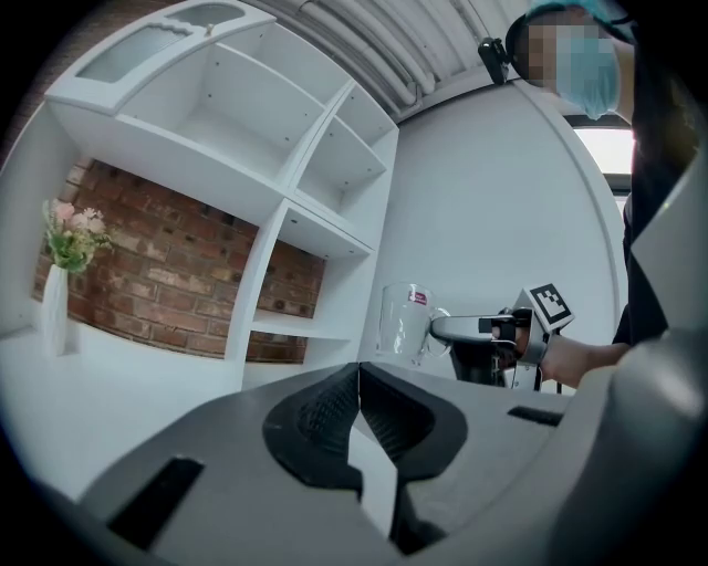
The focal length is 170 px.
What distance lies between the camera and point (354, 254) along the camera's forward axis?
0.514 metres

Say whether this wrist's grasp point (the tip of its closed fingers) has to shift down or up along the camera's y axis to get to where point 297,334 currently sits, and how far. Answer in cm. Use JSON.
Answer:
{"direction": "down", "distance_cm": 5.5}

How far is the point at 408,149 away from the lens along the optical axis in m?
1.017

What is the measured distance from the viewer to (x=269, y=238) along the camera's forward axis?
0.942 ft

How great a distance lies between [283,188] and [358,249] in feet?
0.813

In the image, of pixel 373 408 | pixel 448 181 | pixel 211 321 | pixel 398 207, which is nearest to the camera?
pixel 373 408

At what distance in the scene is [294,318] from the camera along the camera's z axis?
0.532 meters

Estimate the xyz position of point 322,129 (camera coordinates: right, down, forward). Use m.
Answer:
(-0.088, -0.403, 0.345)

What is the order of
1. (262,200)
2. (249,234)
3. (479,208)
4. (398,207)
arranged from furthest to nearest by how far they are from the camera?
(398,207) → (479,208) → (249,234) → (262,200)

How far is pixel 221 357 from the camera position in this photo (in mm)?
449

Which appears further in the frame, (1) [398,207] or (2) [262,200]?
(1) [398,207]

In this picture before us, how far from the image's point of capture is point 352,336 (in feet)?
1.447

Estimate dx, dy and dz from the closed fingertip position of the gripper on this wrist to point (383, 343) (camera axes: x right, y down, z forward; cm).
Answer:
(2.7, 2.5, 9.6)

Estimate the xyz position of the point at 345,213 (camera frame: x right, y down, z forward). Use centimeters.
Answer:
(-4.2, -27.9, 64.7)

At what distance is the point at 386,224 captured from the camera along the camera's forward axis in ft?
3.137

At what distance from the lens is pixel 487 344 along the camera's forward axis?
0.551 feet

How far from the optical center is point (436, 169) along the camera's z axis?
0.798 meters

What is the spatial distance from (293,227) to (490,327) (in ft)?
1.441

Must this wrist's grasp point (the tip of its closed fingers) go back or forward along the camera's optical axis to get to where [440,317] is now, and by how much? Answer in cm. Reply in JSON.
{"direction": "forward", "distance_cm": 10.1}

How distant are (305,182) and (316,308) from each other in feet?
1.600

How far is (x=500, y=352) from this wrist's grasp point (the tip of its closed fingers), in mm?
192

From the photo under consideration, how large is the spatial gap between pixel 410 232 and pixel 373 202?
34.3 cm

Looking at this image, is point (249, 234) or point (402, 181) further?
point (402, 181)

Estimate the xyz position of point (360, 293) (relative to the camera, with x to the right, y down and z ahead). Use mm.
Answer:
(12, 31, 468)

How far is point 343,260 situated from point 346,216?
7.98 inches

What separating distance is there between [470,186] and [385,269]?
0.590 m

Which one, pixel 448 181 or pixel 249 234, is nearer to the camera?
pixel 249 234
